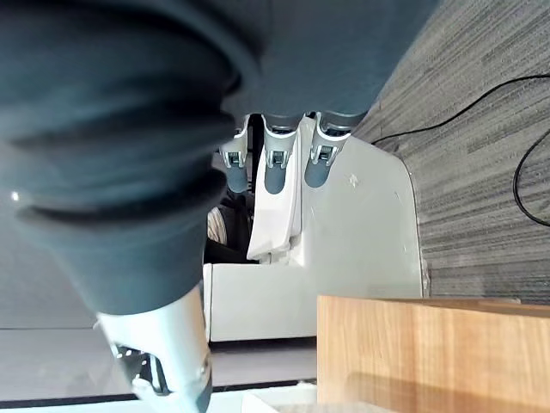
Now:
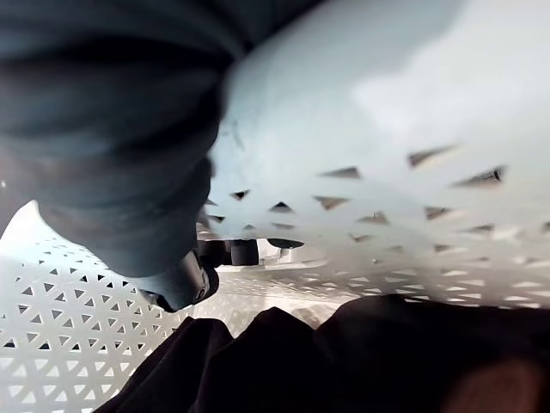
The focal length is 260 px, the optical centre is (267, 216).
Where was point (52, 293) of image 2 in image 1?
out of view
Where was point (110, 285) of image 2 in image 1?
out of view
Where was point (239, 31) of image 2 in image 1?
moved
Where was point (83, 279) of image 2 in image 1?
out of view
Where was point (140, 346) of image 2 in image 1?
out of view
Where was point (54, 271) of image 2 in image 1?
out of view
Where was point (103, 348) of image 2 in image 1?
out of view
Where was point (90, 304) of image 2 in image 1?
out of view
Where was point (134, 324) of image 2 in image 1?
out of view
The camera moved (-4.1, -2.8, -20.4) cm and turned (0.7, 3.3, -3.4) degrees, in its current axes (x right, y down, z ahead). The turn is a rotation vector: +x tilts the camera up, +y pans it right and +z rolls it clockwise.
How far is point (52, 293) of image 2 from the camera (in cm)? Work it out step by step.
In image 1: out of view, so can't triangulate
Depth by eye: about 17.5 cm
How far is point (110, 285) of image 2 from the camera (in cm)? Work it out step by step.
In image 1: out of view, so can't triangulate
Depth by eye: about 20.8 cm
